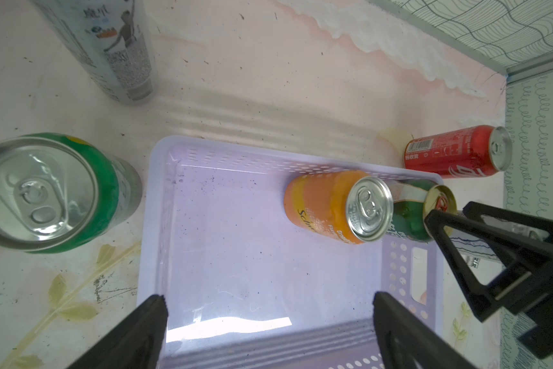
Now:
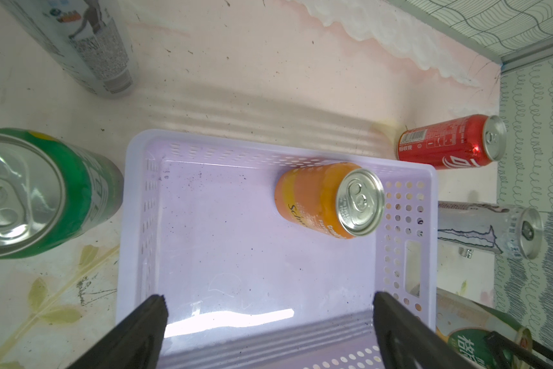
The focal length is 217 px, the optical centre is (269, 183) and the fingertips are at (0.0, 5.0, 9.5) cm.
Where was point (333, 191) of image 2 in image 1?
[343, 197]
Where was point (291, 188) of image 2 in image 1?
[301, 193]
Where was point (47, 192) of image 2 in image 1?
[81, 192]
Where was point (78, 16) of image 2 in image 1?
[115, 32]
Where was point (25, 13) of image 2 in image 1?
[69, 30]
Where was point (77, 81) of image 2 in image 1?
[102, 89]
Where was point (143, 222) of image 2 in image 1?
[162, 223]
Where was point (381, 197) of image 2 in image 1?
[389, 205]
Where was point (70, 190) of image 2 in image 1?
[102, 191]
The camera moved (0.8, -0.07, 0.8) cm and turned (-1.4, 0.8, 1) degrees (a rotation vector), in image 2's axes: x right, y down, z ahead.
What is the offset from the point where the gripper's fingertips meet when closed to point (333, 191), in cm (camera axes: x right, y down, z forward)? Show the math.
Same point in image 1: (343, 197)
Lens distortion: small
Corrected for the turn = (343, 197) rotated by (1.4, -0.8, -1) degrees = (340, 190)
Shift in x = 340 - 333 = 7 px, too small to triangulate
Depth ≈ 17.6 cm
Right of the camera = (x - centre x) * depth / focal length = (333 - 269) * 17.6 / 217 = 5.2 cm
Down from the camera = (y - centre y) * depth / focal length = (191 - 183) * 17.6 / 217 = 0.6 cm
From the fingertips = (right, down, depth) - fingertips = (5.2, 0.6, 17.6) - (0.0, 5.0, 9.5) = (5.2, -4.4, 8.1) cm
Would the fingertips close on that exact spot? no
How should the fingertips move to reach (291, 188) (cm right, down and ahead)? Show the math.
Same point in image 1: (301, 193)
Lens distortion: small
Corrected for the turn = (301, 193) rotated by (1.4, -0.8, -1) degrees = (298, 187)
Shift in x = 298 - 291 = 7 px, too small to triangulate
Depth ≈ 23.1 cm
Right of the camera = (x - centre x) * depth / focal length = (291 - 269) * 23.1 / 217 = 2.3 cm
Down from the camera = (y - centre y) * depth / focal length = (188 - 183) * 23.1 / 217 = 0.5 cm
From the fingertips = (right, down, depth) - fingertips = (2.3, 0.5, 23.1) - (0.0, 5.0, 9.5) = (2.3, -4.5, 13.6) cm
Would the fingertips close on that exact spot? no
